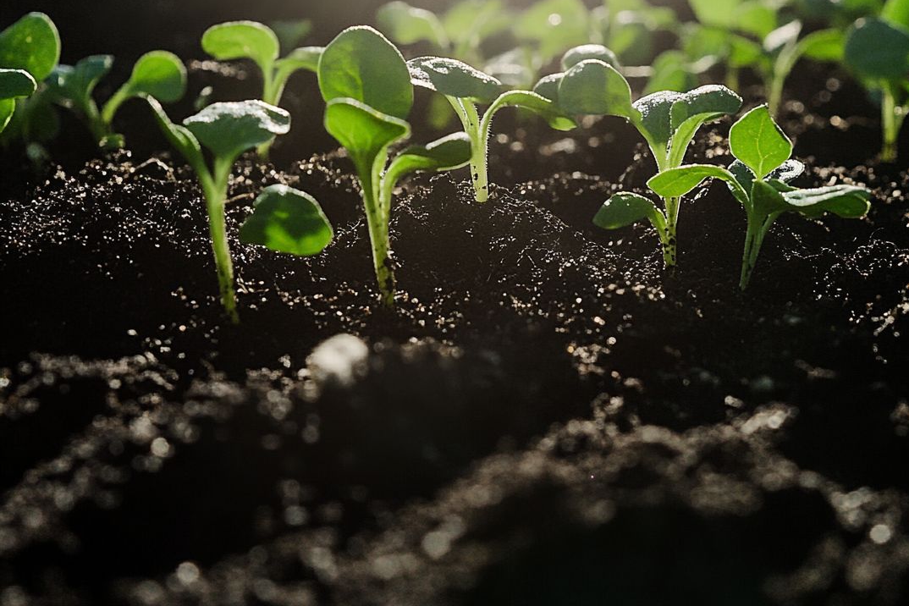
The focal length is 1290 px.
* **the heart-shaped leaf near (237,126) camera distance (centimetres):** 23.5
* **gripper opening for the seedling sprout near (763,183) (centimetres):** 4.1
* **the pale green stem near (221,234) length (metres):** 0.030
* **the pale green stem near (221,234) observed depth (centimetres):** 24.4
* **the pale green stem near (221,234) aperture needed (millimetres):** 3
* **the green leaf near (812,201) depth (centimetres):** 23.4
